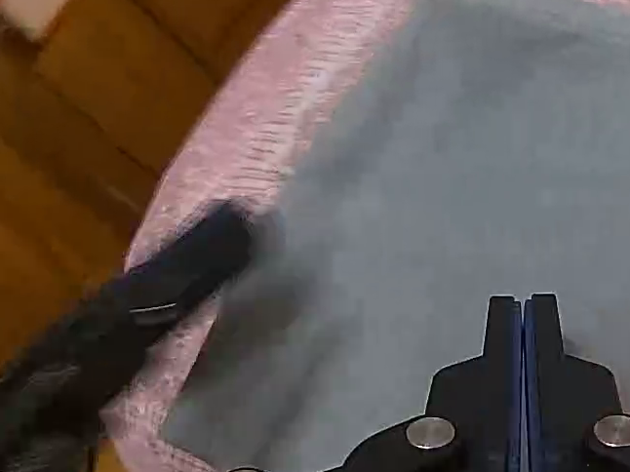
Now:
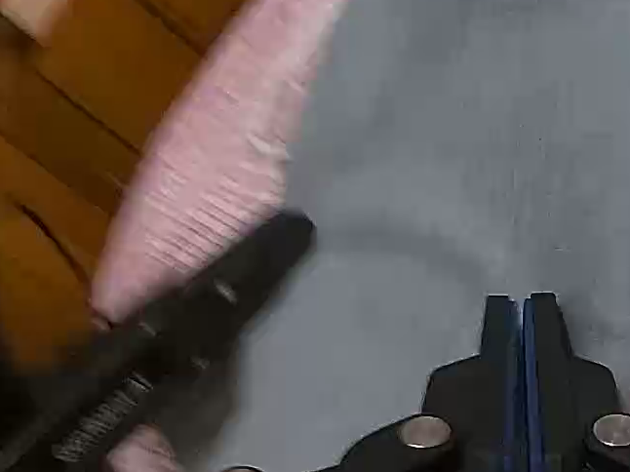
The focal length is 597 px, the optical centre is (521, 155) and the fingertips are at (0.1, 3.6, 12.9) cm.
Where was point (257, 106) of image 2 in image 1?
[280, 132]
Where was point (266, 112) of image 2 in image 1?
[289, 139]
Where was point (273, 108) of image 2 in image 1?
[296, 136]
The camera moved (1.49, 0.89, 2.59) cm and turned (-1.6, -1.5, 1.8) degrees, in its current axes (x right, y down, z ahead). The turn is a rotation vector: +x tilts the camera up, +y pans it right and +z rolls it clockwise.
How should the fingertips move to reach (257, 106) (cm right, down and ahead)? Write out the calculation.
Match in image 1: (280, 132)
Lens distortion: too large to triangulate
Depth by eye ≈ 32.8 cm
Right of the camera ≈ -15.6 cm
Down from the camera ≈ -2.9 cm
Offset = (right, down, depth) - fingertips = (-15.6, -2.9, 32.8) - (0.1, 3.6, 12.9) = (-15.7, -6.5, 19.9) cm
Would the fingertips close on that exact spot? no
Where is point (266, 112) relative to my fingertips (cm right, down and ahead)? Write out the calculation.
Match in image 1: (289, 139)
Lens distortion: too large to triangulate
Depth by eye ≈ 31.6 cm
Right of the camera ≈ -14.5 cm
Down from the camera ≈ -2.4 cm
Offset = (right, down, depth) - fingertips = (-14.5, -2.4, 31.6) - (0.1, 3.6, 12.9) = (-14.6, -6.0, 18.7) cm
Would the fingertips close on that exact spot? no
